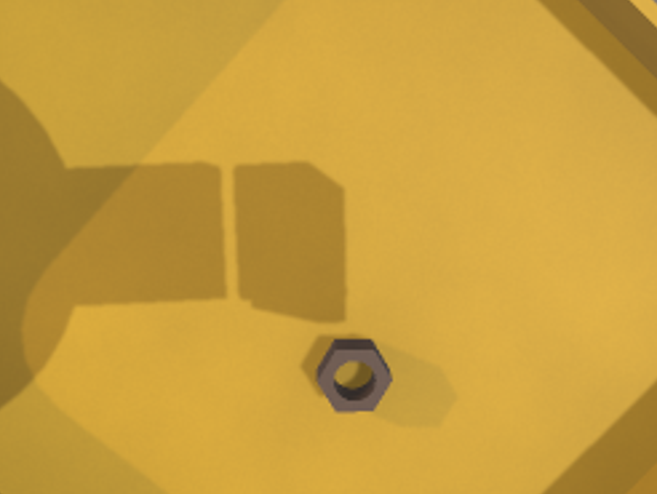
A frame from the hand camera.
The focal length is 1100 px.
Prompt: 10 cm — is the tray at <212, 164> closer than that to the camera?
a) No
b) Yes
Response: a)

Prompt: Find the depth of the nut at <353, 396>.
a) 47.9 cm
b) 21.9 cm
c) 70.9 cm
d) 32.4 cm
Response: b)

Prompt: Give the depth of the point at <420, 89> relative to the camera.
a) 31.4 cm
b) 20.8 cm
Response: b)

Prompt: how far is it the nut at <353, 396> to the tray at <212, 164>
a) 2.6 cm
b) 5.4 cm
c) 3.7 cm
Response: b)

Prompt: How far from the camera would you say the point at <281, 166> is?
a) 97.7 cm
b) 45.4 cm
c) 21.1 cm
d) 9.8 cm
Response: c)

Prompt: How far is the point at <281, 166> to the point at <420, 89>?
a) 0.9 cm
b) 3.0 cm
c) 1.6 cm
d) 0.5 cm
Response: b)

Prompt: The point at <54, 102> and the point at <9, 81>: distance (cm)?
Response: 0.9 cm

Prompt: From the camera, how far is the point at <9, 81>?
a) 20.5 cm
b) 10.6 cm
Response: a)

